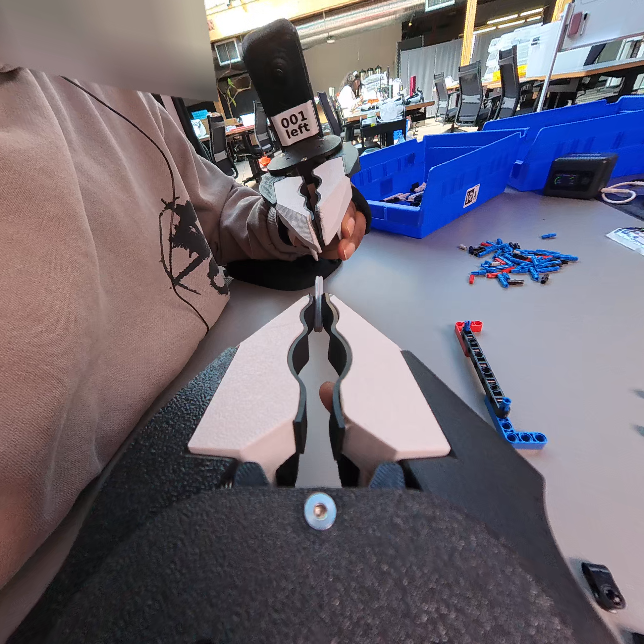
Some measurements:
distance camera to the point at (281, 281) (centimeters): 37.4
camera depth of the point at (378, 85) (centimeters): 387.1
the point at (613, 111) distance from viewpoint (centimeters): 58.5
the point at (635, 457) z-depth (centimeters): 15.8
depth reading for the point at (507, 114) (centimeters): 273.1
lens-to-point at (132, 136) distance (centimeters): 27.3
